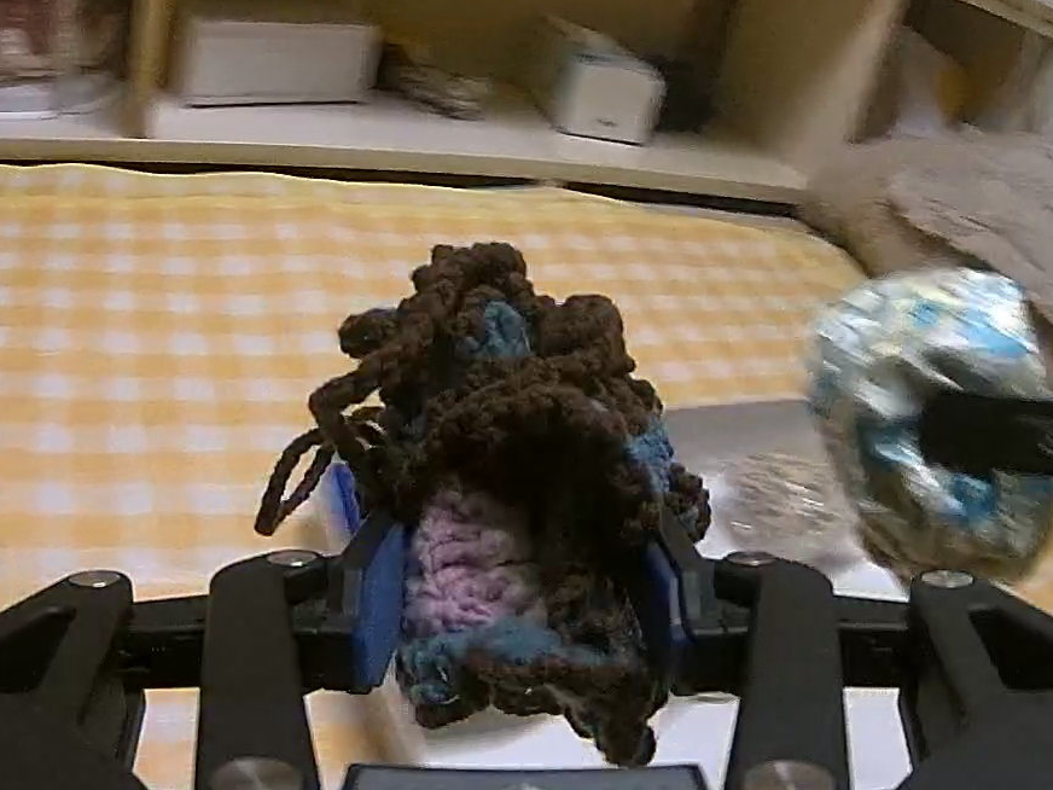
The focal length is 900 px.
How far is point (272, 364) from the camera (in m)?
0.508
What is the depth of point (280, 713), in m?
0.071
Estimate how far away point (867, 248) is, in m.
0.833
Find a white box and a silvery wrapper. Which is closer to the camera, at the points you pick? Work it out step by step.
White box: pixel (594, 91), depth ≈ 86.5 cm
Silvery wrapper: pixel (909, 336), depth ≈ 20.9 cm
Comparison: 20.9 < 86.5
Closer to the camera: silvery wrapper
